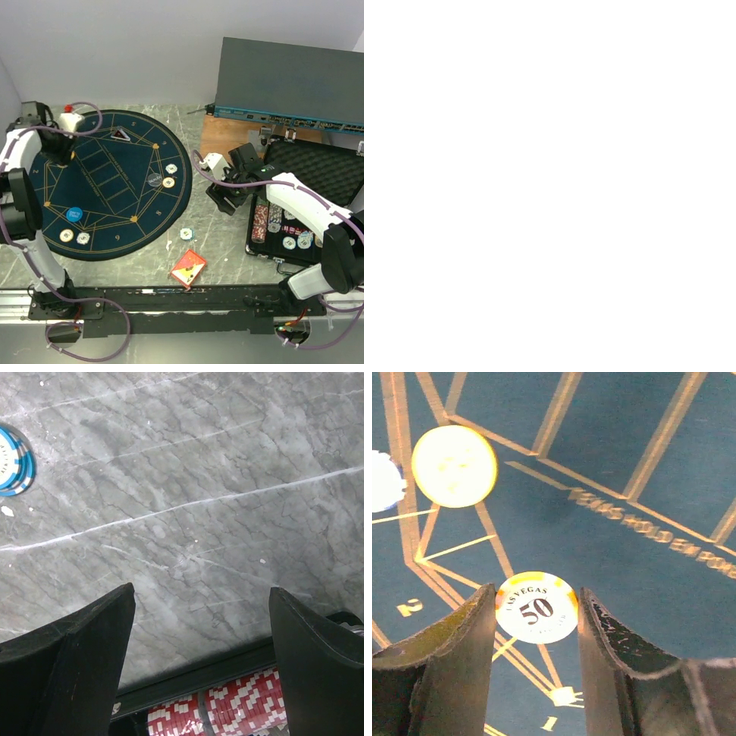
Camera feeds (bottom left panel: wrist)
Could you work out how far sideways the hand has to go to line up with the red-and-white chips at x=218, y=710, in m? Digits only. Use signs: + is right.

0.010

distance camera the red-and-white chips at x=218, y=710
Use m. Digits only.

0.219

